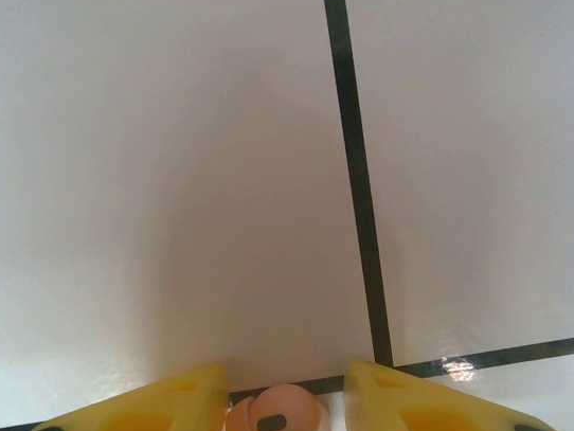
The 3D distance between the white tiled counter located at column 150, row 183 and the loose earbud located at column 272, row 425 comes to 0.05 m.
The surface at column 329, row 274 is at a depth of 0.09 m.
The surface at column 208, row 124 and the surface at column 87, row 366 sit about 0.06 m from each other.
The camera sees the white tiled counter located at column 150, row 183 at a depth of 0.08 m.
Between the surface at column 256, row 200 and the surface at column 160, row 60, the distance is 0.03 m.
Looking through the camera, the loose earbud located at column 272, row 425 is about 0.08 m away.
